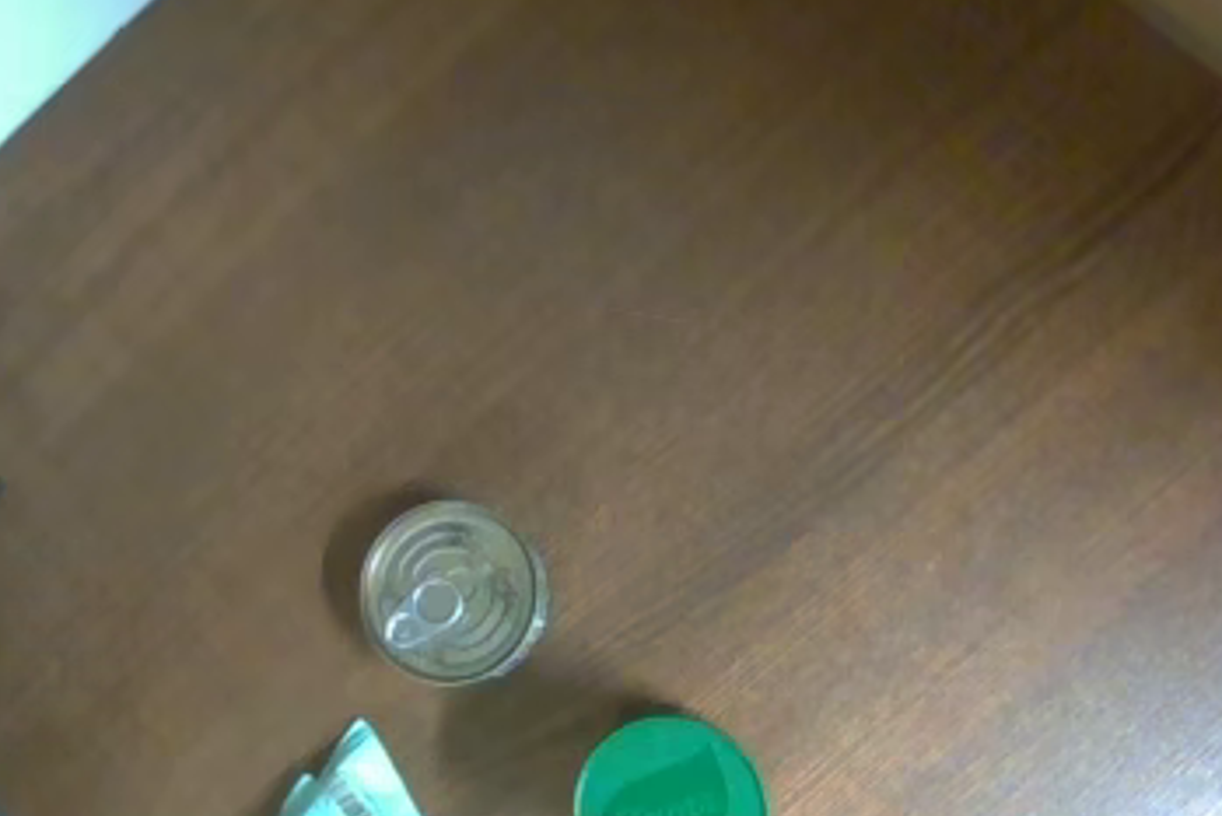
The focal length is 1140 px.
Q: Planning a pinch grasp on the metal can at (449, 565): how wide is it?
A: The true width of the metal can at (449, 565) is 7.7 centimetres.
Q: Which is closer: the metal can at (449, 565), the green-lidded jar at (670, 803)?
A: Looking at the metal can at (449, 565) and the green-lidded jar at (670, 803), what sits nearer the lens is the green-lidded jar.
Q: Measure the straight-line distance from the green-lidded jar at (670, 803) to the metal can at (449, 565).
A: The real-world distance between the green-lidded jar at (670, 803) and the metal can at (449, 565) is approximately 13.6 centimetres.
